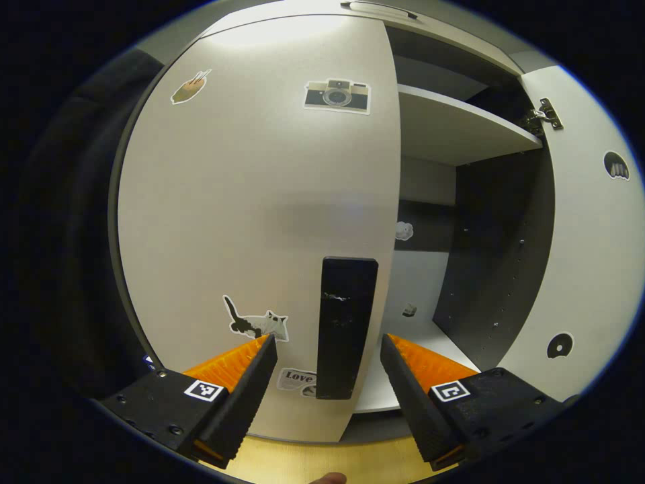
The estimated depth of the cat sticker at (254, 322) from the camera is 15.5 cm.
The pale bottom board at (375, 392) sits 25.7 cm from the camera.
The estimated depth of the shoe cabinet at (438, 127) from the camera is 22.4 cm.
